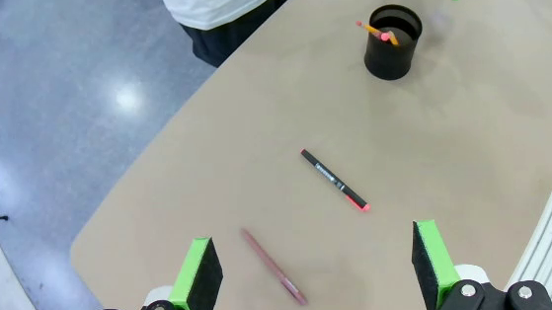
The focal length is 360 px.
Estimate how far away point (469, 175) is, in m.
0.526
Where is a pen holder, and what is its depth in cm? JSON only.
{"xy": [388, 61], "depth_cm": 55.0}
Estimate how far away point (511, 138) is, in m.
0.543
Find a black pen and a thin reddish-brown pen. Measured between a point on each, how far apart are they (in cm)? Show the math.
Black pen: at (351, 194), depth ≈ 52.0 cm
Thin reddish-brown pen: at (291, 288), depth ≈ 47.7 cm
Offset across the image ≈ 15.5 cm
Depth offset = 52.0 - 47.7 = 4.3 cm
Total distance = √(offset across the image² + depth offset²) = √(15.5² + 4.3²) = 16.1 cm
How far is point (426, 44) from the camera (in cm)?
62.0
